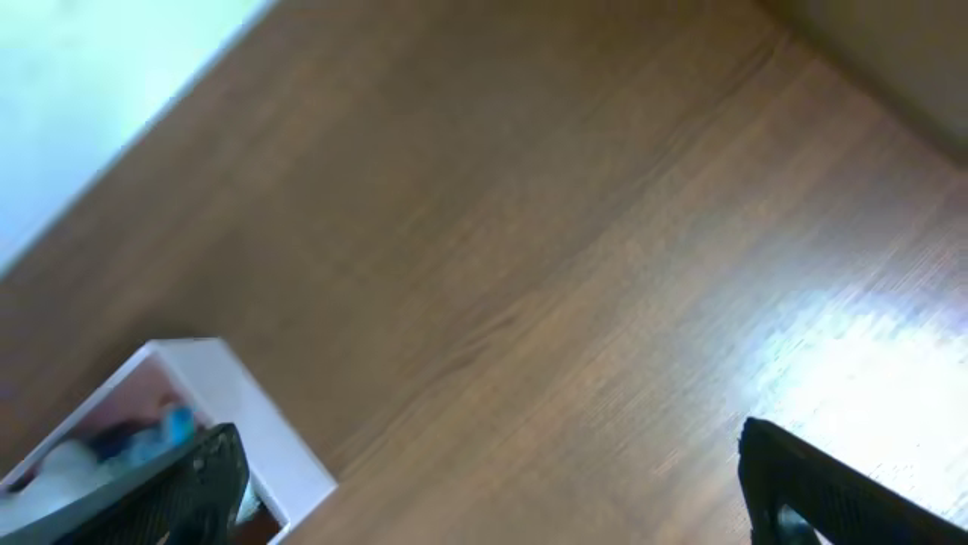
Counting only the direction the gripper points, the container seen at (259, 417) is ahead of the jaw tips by 276 millimeters.
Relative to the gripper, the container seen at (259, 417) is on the left.
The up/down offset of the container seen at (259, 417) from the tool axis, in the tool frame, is 235 millimeters down.
